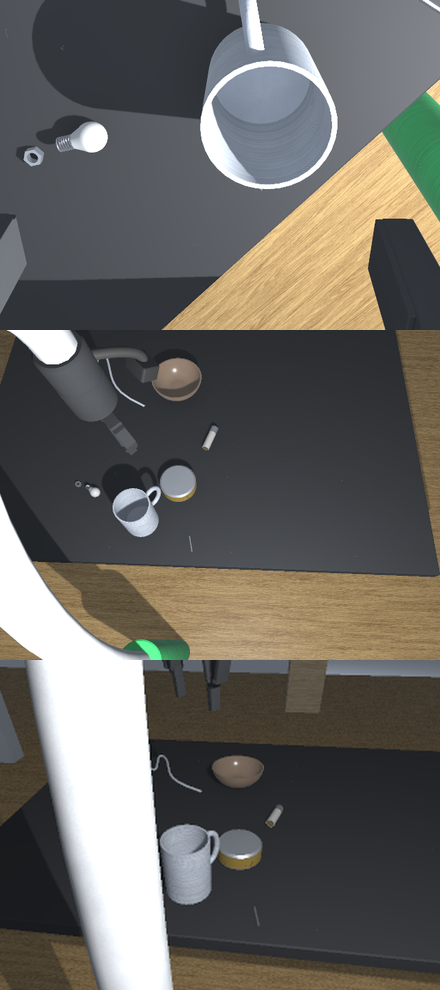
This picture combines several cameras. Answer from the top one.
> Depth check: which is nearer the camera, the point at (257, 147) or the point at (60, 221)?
It looks like the point at (257, 147) is nearer.
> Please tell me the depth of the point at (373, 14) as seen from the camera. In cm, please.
Around 39.0cm.
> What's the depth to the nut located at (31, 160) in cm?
I'd say 44.2cm.
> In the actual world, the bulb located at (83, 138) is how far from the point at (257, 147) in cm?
Straight line: 12.9cm.
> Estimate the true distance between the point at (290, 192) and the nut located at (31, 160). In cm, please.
The distance is about 20.7cm.
